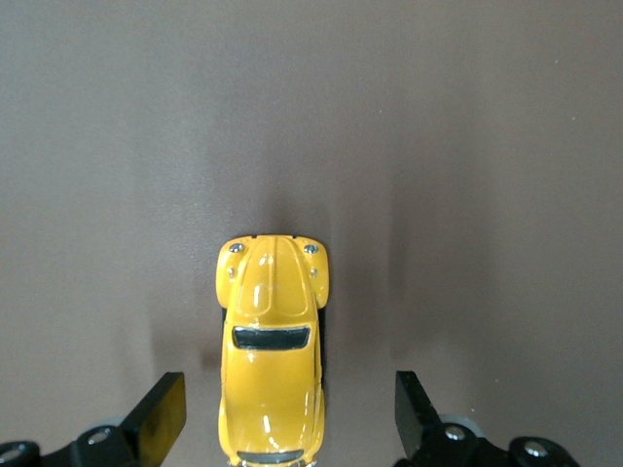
1. what depth is the tiny beetle-shaped toy car located at [272, 355] at
0.146 m
2. How far from the camera would you say the spot at [389, 279] is?
0.177 m
3. Please report the distance between the lens and the spot at [212, 21].
0.163 m
4. Is the spot at [303, 396] nearer than 0.3 m to the camera or not? Return a boolean.
true
5. Report the depth value at the spot at [564, 68].
0.175 m
6. how far apart the tiny beetle-shaped toy car located at [272, 355] and the spot at [303, 396]
0.021 m
7. What's the camera's distance to the spot at [11, 158]?
0.161 m
8. In this picture, how far from the camera is the spot at [380, 132]?
0.171 m
